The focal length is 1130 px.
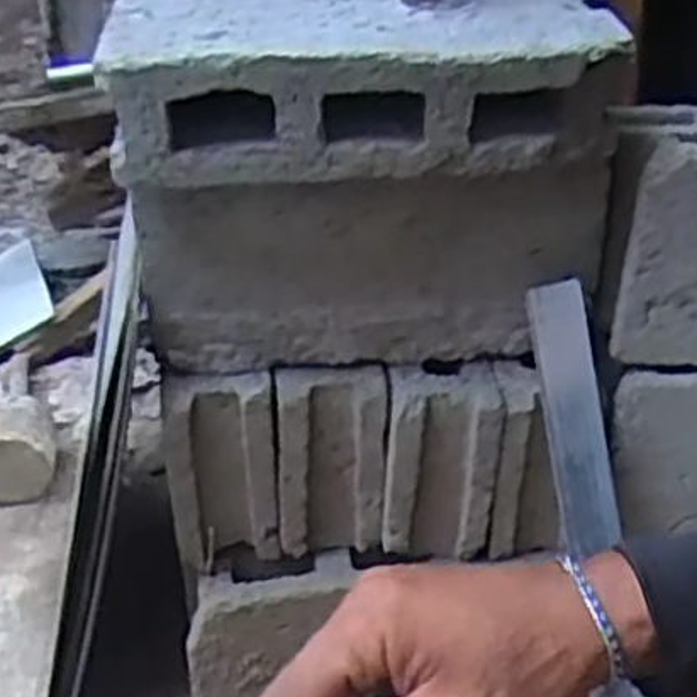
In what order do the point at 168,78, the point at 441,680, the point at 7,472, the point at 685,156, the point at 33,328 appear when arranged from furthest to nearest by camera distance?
1. the point at 33,328
2. the point at 7,472
3. the point at 685,156
4. the point at 168,78
5. the point at 441,680

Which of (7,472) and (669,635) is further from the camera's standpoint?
(7,472)

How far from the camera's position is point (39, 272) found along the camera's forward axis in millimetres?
2070

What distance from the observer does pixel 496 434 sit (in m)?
1.016

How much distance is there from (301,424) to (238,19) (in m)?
0.341

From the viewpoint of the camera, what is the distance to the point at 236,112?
855 millimetres

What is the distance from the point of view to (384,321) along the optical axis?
1.019m

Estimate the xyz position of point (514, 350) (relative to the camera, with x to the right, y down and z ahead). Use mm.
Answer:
(156, 2, 1051)

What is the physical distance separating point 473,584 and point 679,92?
33.46 inches

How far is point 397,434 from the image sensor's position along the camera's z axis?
100.1cm

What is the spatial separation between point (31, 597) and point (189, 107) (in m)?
0.742

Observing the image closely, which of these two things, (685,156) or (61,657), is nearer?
(685,156)

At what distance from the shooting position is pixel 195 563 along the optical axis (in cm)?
106.7

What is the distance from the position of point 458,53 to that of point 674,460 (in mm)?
423

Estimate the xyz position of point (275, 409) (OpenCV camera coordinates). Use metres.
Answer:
(-0.065, 0.055, 1.014)

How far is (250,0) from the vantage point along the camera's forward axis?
963 mm

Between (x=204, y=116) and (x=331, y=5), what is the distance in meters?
0.189

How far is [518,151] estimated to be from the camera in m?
0.901

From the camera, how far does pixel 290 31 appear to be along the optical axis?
2.919 ft

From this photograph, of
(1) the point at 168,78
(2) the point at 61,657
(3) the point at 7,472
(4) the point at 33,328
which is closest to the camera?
(1) the point at 168,78

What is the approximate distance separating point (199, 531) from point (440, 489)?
0.227 meters

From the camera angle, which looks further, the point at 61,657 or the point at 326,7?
the point at 61,657

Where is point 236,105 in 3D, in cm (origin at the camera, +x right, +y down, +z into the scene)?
(-8.1, -17.7, 85.3)
